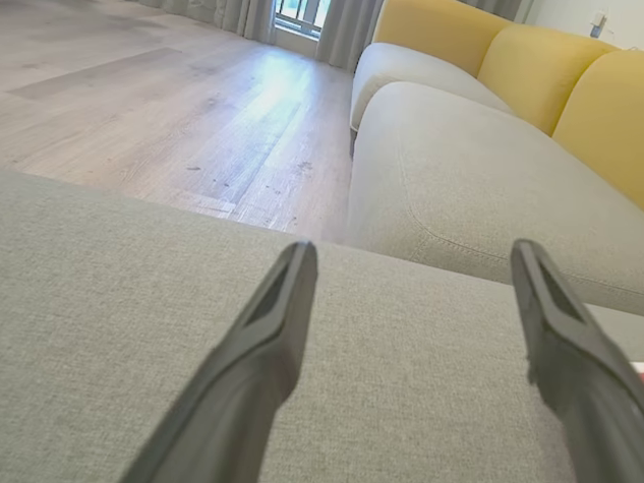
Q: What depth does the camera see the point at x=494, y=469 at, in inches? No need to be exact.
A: It's about 9 in away.
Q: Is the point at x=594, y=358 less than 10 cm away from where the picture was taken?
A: Yes
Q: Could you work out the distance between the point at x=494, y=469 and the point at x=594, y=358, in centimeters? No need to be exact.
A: They're about 19 cm apart.
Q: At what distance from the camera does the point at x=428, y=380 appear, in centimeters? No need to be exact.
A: Approximately 27 cm.
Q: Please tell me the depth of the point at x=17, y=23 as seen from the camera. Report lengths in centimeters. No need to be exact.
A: Maybe 214 cm.
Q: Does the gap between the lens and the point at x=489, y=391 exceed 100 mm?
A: Yes
